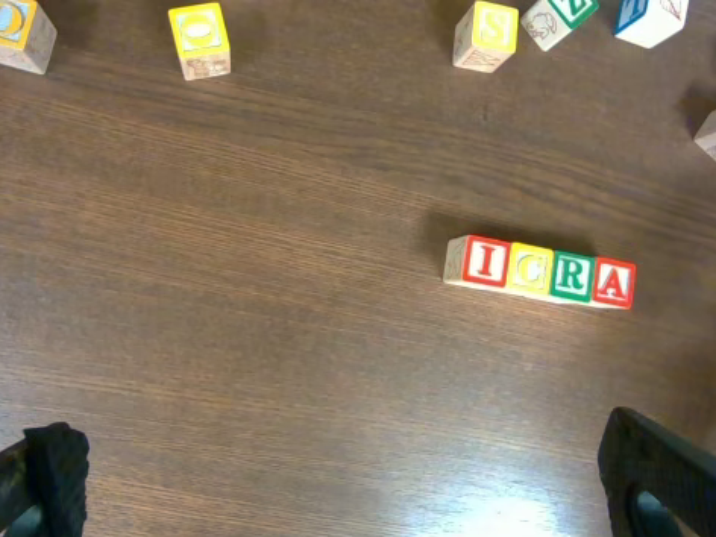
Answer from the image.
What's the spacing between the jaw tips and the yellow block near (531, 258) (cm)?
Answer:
26.0 centimeters
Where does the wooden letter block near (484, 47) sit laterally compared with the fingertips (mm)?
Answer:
Right 102 millimeters
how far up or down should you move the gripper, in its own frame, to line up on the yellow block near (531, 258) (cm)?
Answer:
Down 5.8 centimeters
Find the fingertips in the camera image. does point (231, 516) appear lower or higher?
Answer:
Lower
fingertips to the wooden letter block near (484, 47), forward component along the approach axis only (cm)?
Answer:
27.9 centimeters
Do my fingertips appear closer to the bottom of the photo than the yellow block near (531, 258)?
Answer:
Yes
